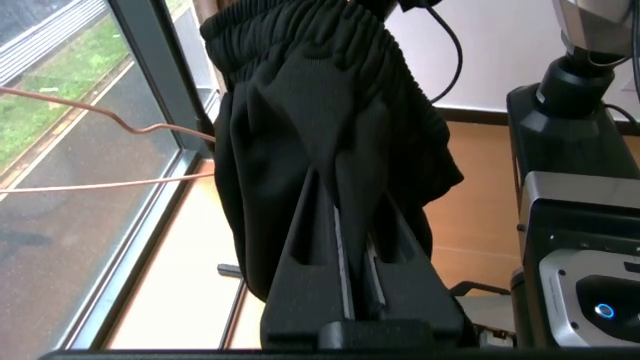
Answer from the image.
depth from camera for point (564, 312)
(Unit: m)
About 0.389 m
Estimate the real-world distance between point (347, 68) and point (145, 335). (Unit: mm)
About 1301 mm
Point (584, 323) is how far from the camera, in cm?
About 37.7 cm
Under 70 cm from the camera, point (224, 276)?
No
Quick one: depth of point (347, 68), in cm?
About 14.1 cm
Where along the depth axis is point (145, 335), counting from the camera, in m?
About 1.128 m
